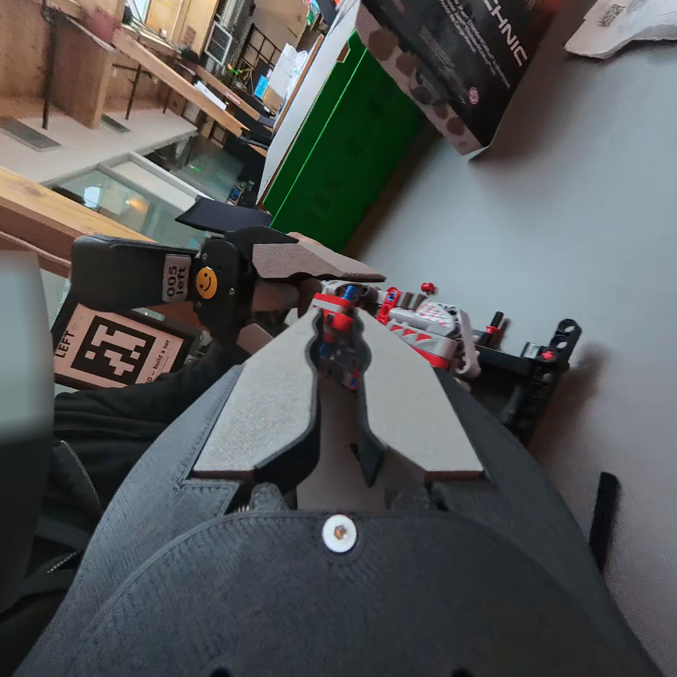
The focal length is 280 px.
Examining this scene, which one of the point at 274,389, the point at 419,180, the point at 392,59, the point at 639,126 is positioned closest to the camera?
the point at 274,389

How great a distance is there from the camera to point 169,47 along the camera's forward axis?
4.66 meters

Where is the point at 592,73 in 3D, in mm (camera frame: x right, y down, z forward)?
(166, -173, 186)

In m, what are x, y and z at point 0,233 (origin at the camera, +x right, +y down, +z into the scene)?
(-0.917, -0.284, 0.771)

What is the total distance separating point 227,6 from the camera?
4968 millimetres

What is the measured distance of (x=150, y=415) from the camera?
0.43 meters

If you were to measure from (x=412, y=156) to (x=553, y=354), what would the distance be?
12.59 inches

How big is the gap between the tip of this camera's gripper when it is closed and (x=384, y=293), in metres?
0.03

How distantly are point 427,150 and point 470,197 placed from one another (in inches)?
5.12

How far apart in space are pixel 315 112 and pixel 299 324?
50.7cm

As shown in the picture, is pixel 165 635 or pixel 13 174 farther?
pixel 13 174

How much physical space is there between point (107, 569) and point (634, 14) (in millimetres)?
339

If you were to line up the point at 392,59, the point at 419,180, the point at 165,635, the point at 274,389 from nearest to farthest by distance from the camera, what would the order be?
the point at 165,635
the point at 274,389
the point at 392,59
the point at 419,180

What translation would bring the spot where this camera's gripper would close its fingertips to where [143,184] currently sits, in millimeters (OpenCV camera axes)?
(-2730, -2143, 3829)

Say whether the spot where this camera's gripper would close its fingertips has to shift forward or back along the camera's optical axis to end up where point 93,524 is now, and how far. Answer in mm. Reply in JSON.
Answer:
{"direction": "forward", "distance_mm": 172}

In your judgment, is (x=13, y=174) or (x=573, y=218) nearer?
(x=573, y=218)

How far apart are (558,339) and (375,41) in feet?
0.77

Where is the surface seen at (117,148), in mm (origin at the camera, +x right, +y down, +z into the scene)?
(-3136, -2700, 4038)

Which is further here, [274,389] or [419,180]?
[419,180]

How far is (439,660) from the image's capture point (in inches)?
1.47

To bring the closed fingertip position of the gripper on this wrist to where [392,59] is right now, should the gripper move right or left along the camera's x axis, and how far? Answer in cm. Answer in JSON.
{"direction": "right", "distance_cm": 4.0}

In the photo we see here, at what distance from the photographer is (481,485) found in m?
0.06

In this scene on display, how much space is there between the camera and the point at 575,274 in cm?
14.9

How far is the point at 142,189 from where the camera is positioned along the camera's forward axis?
3.92 meters

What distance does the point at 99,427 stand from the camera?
1.312 ft

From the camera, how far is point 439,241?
246mm

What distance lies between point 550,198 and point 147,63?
5.65 metres
